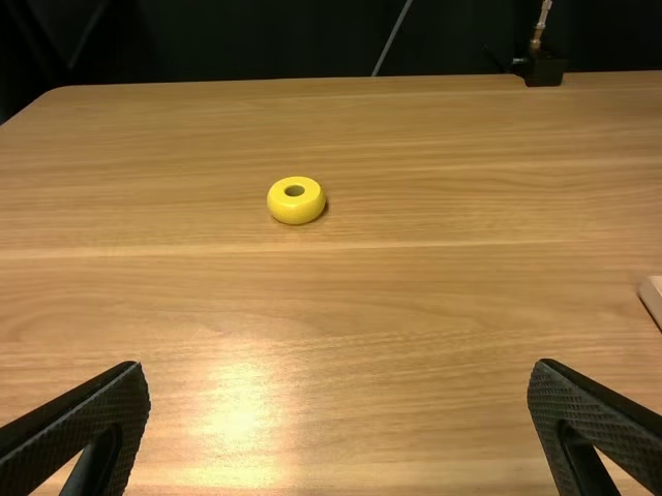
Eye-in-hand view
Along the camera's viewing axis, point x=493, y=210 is 34.1 cm out.
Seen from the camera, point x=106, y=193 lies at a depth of 37.3 cm.
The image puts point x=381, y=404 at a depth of 21.9 cm.
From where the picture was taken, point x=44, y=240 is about 32.6 cm away.
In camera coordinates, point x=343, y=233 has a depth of 32.4 cm.
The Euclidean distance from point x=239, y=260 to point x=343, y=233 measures 8.4 cm.
